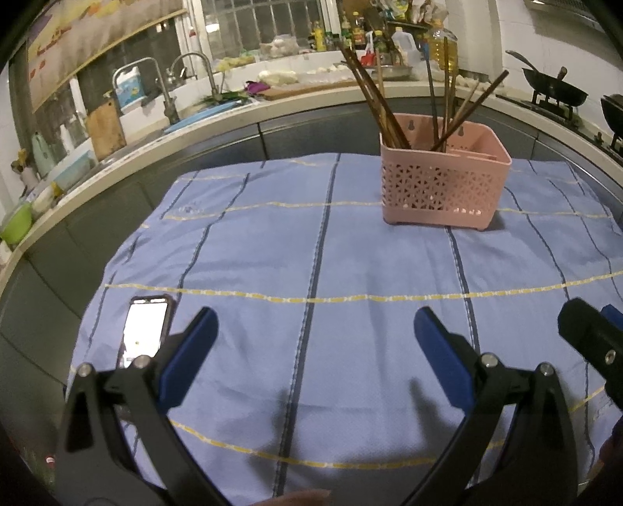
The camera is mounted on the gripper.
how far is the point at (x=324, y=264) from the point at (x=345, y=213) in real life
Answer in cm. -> Approximately 9.2 cm.
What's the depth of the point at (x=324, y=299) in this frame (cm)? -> Approximately 23.4 cm.
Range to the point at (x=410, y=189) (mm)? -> Approximately 256 mm.
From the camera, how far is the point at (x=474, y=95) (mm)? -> Approximately 596 mm.
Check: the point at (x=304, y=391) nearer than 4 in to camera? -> No.
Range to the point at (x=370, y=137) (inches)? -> Approximately 27.8 in.
